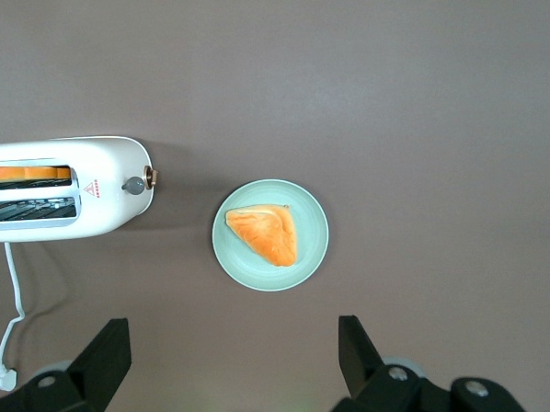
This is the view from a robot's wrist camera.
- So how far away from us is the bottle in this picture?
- No bottle in this image
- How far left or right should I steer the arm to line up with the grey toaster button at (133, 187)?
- 15.7 centimeters to the left
